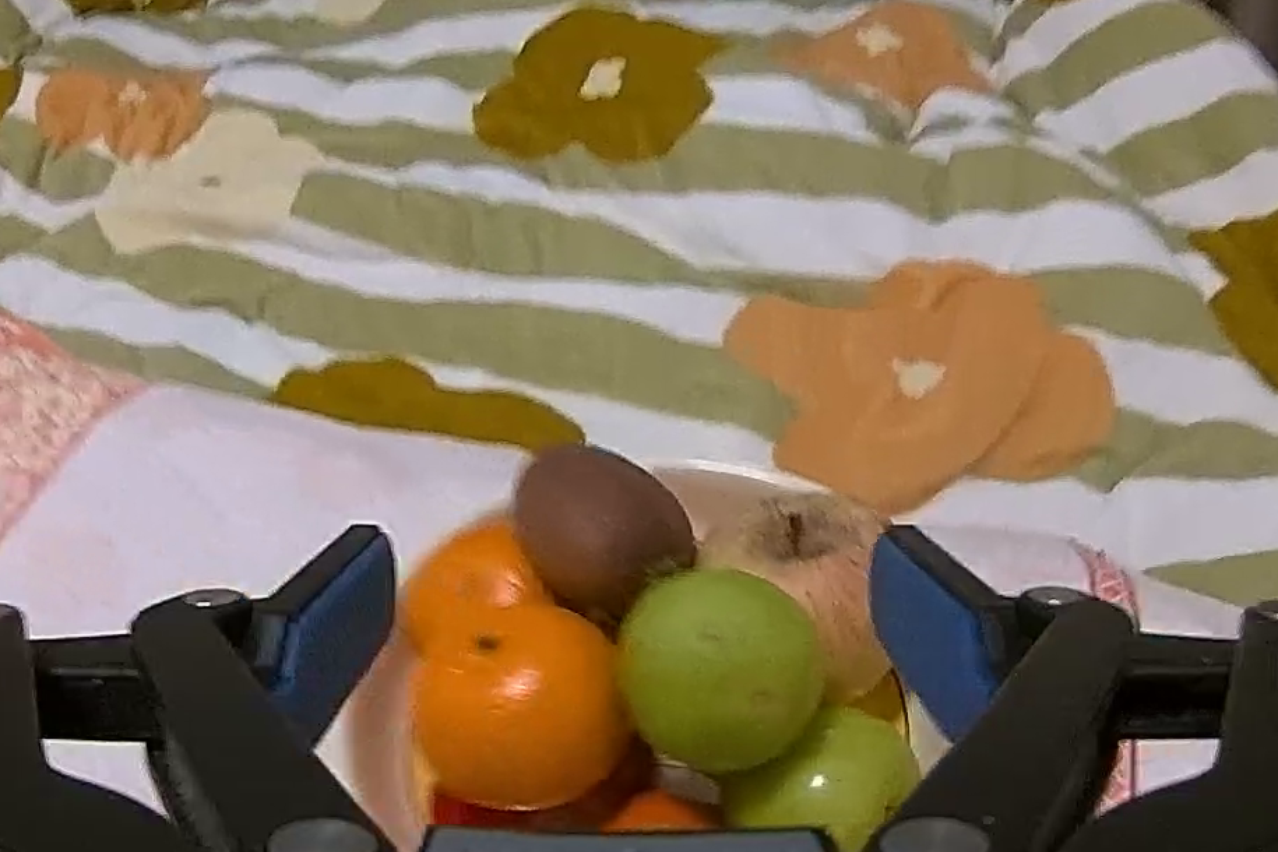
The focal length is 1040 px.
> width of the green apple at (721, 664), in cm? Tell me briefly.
The green apple at (721, 664): about 5.1 centimeters.
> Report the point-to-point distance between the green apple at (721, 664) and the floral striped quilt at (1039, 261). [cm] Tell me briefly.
About 60.6 centimeters.
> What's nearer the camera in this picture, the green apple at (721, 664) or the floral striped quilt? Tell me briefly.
The green apple, I think.
